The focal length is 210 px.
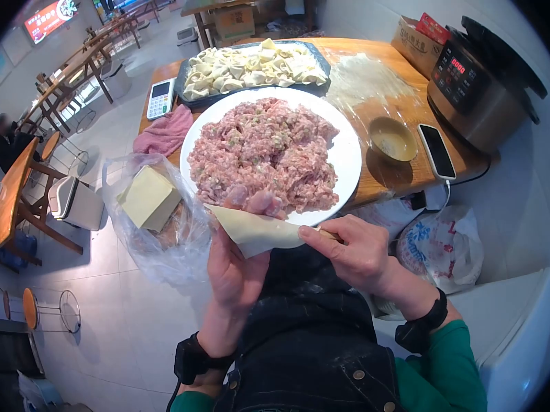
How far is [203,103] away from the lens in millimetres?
463

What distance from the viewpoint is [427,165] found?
0.425 meters

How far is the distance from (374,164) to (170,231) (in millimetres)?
429

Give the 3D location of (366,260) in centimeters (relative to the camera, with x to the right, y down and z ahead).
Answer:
(9.3, 5.5, 19.6)

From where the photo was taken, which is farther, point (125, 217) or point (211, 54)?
point (211, 54)

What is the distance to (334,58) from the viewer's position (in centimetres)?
57.6

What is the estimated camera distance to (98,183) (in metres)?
1.329

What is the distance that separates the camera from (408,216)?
81.3cm

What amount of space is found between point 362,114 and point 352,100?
55mm

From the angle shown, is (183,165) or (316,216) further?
(183,165)

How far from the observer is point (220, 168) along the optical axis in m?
0.329

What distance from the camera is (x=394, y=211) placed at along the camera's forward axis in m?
0.819

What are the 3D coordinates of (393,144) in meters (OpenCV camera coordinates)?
(0.259, -0.137, 0.397)

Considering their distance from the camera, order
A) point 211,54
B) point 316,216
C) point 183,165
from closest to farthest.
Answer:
point 316,216
point 183,165
point 211,54

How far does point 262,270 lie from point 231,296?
4.9 cm

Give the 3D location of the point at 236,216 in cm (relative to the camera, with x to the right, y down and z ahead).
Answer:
(-3.5, 0.9, 19.4)

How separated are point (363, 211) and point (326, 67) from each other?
2.037ft

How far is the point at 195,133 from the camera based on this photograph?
408 mm

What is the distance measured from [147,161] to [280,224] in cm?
32.2

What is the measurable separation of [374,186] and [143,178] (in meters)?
0.454

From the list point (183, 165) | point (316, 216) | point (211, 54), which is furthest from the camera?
point (211, 54)

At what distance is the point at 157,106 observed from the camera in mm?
464
